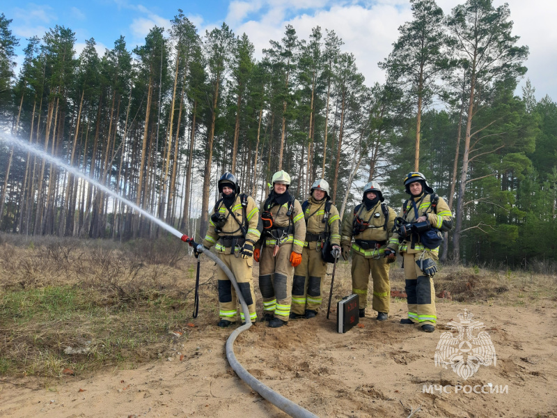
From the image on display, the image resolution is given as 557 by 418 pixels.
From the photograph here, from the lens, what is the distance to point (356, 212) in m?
6.01

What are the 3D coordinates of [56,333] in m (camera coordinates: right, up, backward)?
(-2.99, -1.67, -4.36)

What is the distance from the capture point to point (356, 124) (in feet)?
72.8

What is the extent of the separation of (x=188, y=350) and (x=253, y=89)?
21091mm

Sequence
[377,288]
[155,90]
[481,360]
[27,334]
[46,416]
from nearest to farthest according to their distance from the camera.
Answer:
[46,416] < [481,360] < [27,334] < [377,288] < [155,90]

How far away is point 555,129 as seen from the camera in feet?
83.3

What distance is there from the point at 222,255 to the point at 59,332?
2.45 metres

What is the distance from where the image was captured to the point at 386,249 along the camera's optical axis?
5473 mm

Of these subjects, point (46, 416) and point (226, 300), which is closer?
point (46, 416)

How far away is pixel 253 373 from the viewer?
11.2 feet

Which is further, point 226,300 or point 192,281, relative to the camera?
point 192,281

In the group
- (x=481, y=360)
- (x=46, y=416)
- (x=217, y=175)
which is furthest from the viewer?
(x=217, y=175)

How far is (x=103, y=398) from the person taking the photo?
9.86 ft

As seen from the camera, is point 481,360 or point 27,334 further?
point 27,334

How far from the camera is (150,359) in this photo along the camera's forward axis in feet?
12.9

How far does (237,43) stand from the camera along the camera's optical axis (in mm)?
21625

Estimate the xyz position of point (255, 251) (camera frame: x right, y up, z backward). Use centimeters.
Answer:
(-40, -74, -560)

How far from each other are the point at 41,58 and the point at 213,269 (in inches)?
964

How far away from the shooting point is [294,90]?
2102 centimetres

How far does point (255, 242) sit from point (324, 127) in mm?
19914

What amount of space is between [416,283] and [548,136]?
92.0ft

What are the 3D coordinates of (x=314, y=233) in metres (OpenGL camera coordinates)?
(0.65, -0.44, -5.86)

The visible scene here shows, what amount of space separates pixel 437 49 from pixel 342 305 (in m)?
17.0
